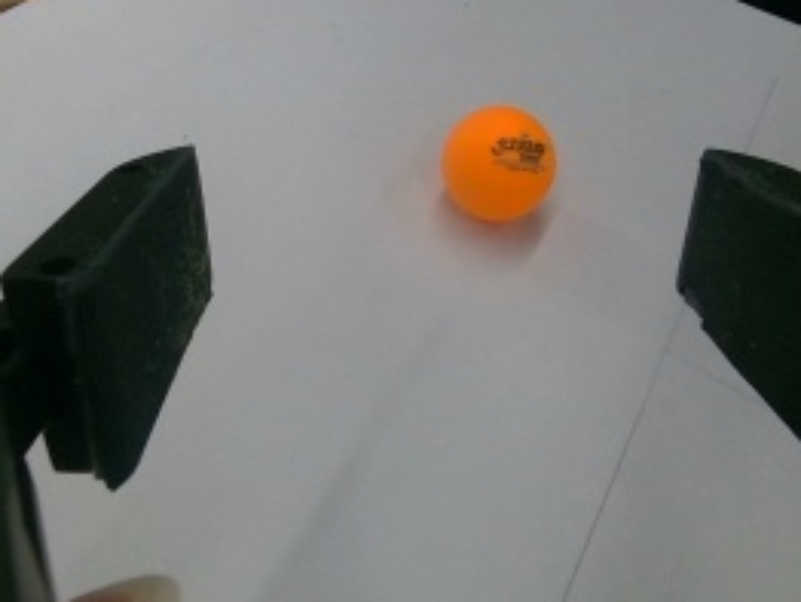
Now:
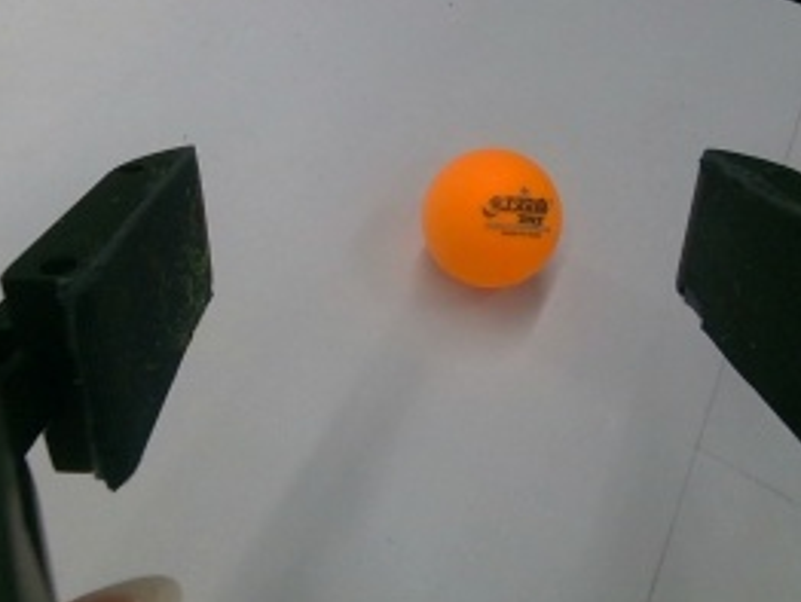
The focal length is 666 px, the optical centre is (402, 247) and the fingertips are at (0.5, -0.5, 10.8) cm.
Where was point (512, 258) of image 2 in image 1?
[515, 192]
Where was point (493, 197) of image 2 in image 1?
[499, 139]
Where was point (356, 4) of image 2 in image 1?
[383, 3]
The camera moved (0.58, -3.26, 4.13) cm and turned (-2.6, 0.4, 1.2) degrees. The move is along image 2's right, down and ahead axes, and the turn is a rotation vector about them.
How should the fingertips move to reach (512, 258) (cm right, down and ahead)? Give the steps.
Same point in image 1: (515, 192)
Lens distortion: small
Corrected for the turn = (515, 192) rotated by (2.6, -0.4, -1.2) degrees = (509, 159)
Shift in y = 159 - 258 = -99 px
Pixels from centre = 159 - 247 = -88 px
Depth = (focal length * move down - pixels from centre * move ahead) / shift = (666 * (-3.26) - (-88) * 4.13) / (-99) = (-2171.16 - (-363.44)) / (-99) = -1807.72 / (-99) = 18.3 cm
Right of the camera = (x - centre x) * depth / focal length = (512 - 402) * 18.3 / 666 = 3.0 cm
Down from the camera = (y - centre y) * depth / focal length = (258 - 247) * 18.3 / 666 = 0.3 cm
From the fingertips = (right, down, depth) - fingertips = (3.0, 0.3, 18.3) - (0.5, -0.5, 10.8) = (2.5, 0.8, 7.5) cm
Between the fingers? no
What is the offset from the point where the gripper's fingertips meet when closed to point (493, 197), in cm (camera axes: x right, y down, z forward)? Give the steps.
Same point in image 1: (499, 139)
Lens distortion: small
Corrected for the turn = (499, 139) rotated by (2.6, -0.4, -1.2) degrees = (492, 106)
Shift in y = 106 - 197 = -91 px
Pixels from centre = 106 - 247 = -141 px
Depth = (focal length * move down - pixels from centre * move ahead) / shift = (666 * (-3.26) - (-141) * 4.13) / (-91) = (-2171.16 - (-582.33)) / (-91) = -1588.83 / (-91) = 17.5 cm
Right of the camera = (x - centre x) * depth / focal length = (493 - 402) * 17.5 / 666 = 2.4 cm
Down from the camera = (y - centre y) * depth / focal length = (197 - 247) * 17.5 / 666 = -1.3 cm
From the fingertips = (right, down, depth) - fingertips = (2.4, -1.3, 17.5) - (0.5, -0.5, 10.8) = (1.9, -0.8, 6.7) cm
Between the fingers? no
